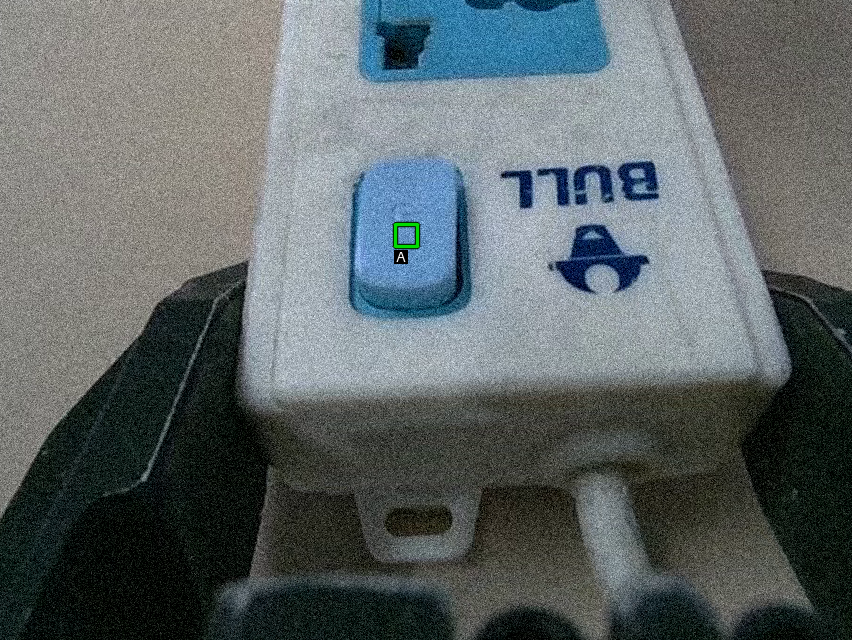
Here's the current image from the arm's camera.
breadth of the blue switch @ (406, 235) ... 1.2cm
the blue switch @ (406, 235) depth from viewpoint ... 7.5cm
